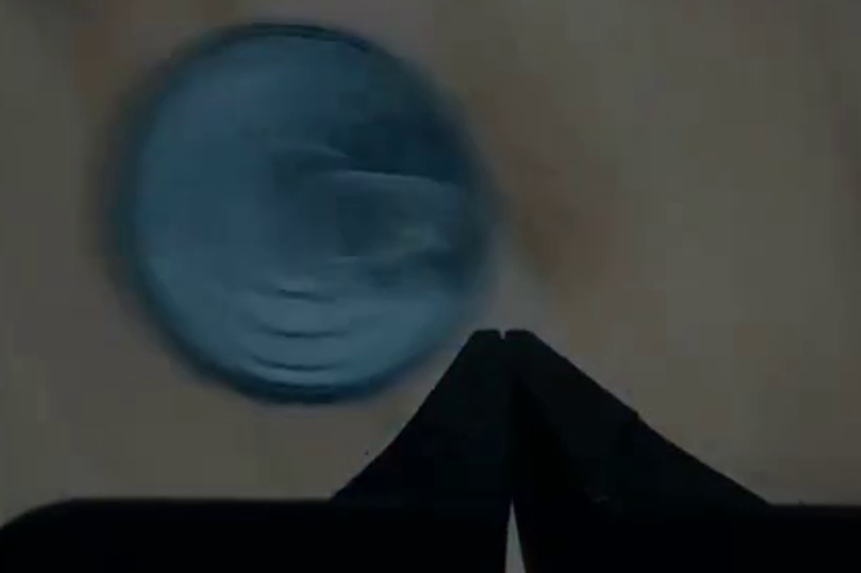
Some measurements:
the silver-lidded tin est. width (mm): 82
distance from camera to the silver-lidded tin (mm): 148
